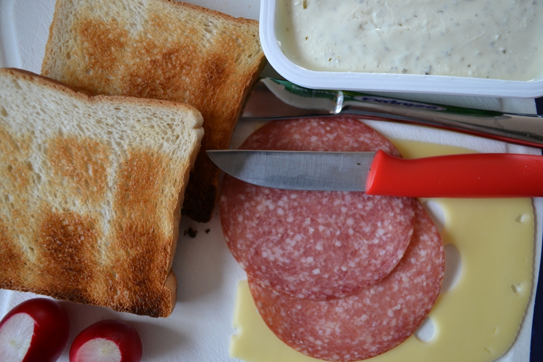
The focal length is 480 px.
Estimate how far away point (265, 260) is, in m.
0.23
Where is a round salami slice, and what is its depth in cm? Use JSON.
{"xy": [315, 219], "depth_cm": 22.7}
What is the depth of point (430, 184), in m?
0.22
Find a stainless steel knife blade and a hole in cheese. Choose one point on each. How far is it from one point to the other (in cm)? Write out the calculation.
Stainless steel knife blade: at (296, 169), depth ≈ 22.0 cm
Hole in cheese: at (451, 267), depth ≈ 23.4 cm
Difference across the image ≈ 8.9 cm
Depth difference = 23.4 - 22.0 = 1.4 cm
Distance = √(difference across the image² + depth difference²) = √(8.9² + 1.4²) = 9.0 cm
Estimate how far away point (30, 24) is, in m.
0.24
